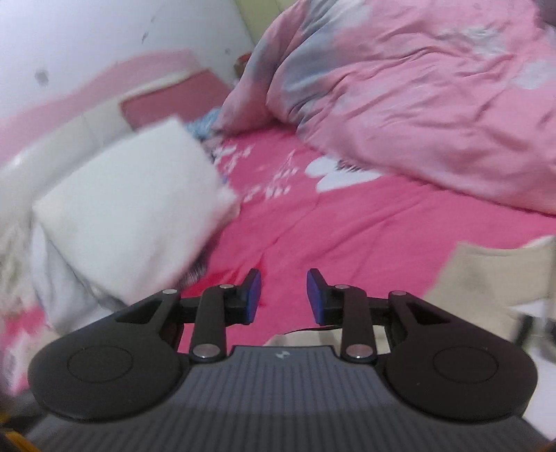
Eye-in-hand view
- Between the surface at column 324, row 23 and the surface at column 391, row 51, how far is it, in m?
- Roughly 0.181 m.
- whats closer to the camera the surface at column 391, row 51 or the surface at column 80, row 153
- Going with the surface at column 391, row 51.
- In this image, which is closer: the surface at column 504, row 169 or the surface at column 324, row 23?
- The surface at column 504, row 169, it seems.
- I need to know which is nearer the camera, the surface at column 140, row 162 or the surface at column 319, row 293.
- The surface at column 319, row 293 is nearer the lens.
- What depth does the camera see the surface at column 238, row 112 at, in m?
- Its depth is about 0.824 m.
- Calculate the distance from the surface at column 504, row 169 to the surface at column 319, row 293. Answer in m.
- 0.272 m or so.
